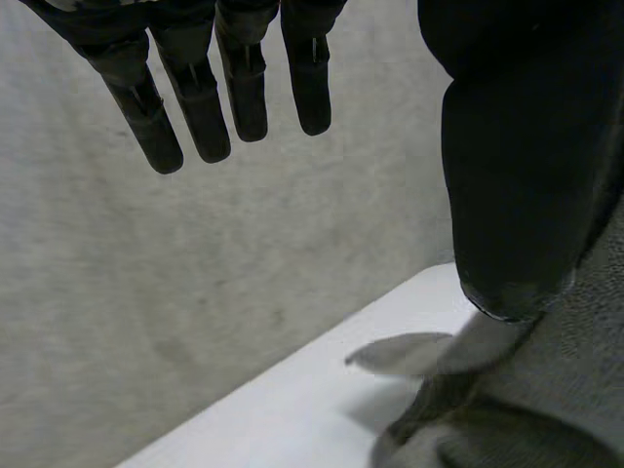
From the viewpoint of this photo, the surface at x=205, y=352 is 59.0 centimetres away.
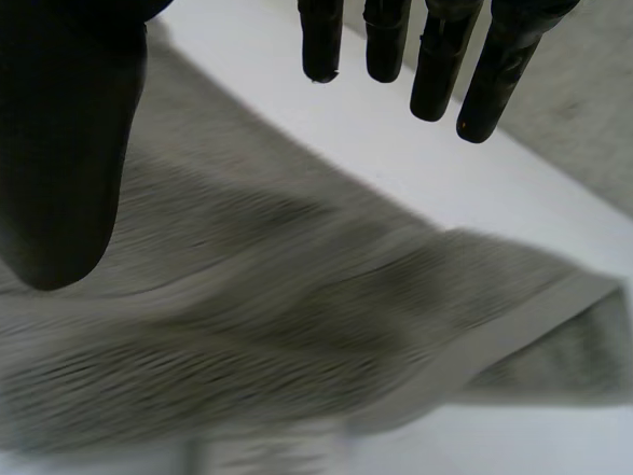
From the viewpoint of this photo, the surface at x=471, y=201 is 40.0 centimetres away.
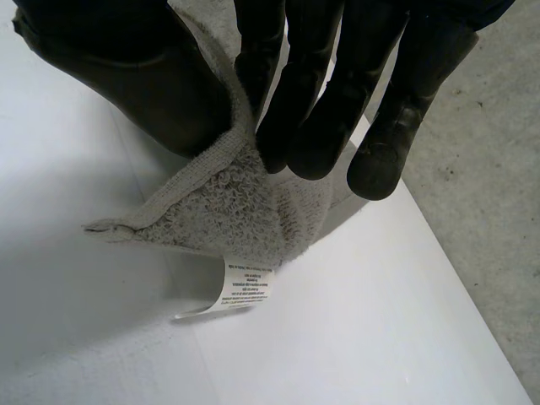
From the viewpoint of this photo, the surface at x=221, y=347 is 17.3 centimetres away.
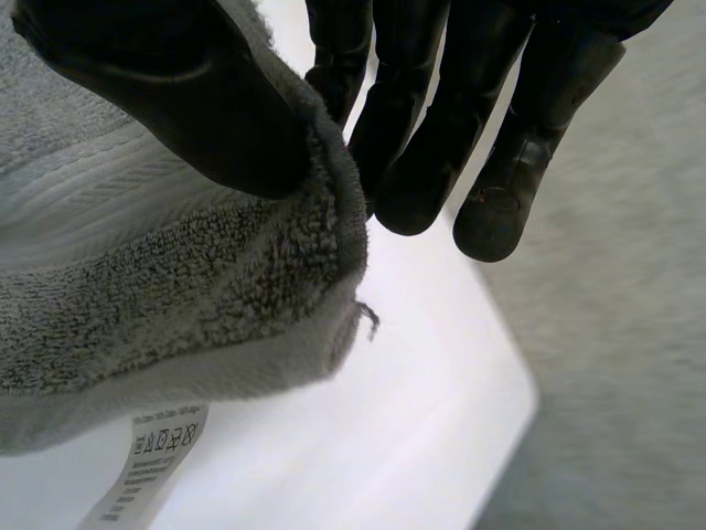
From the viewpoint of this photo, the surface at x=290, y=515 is 34.5 centimetres away.
